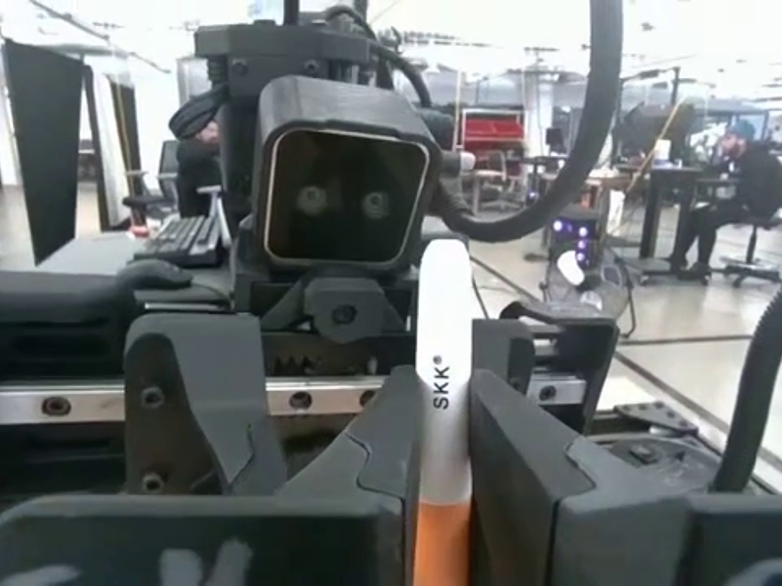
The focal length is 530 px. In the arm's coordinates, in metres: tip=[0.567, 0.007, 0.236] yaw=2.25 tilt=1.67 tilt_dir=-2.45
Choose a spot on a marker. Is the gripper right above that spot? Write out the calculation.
Marker: pixel (443, 306)
Going straight down, the gripper lands at: (443, 385)
Error right in the picture: about -0.003 m
Error up in the picture: about -0.003 m
Picture right, in the arm's axes = (cos(yaw), sin(yaw)) = (cos(2.25), sin(2.25)) = (-0.628, 0.778)
Picture up, in the arm's axes = (-sin(yaw), cos(yaw)) = (-0.778, -0.628)
Move = error right * picture right + error up * picture up = -0.003 * (-0.628, 0.778) + (-0.003) * (-0.778, -0.628) = (0.004, 0.000) m
New position = tip + move = (0.567, 0.007) + (0.004, 0.000) = (0.571, 0.007) m
Distance to move = sqrt(0.004^2 + 0.000^2) = 0.004 m
Lined up (within 0.02 m)? 0.004 < 0.02, so yes
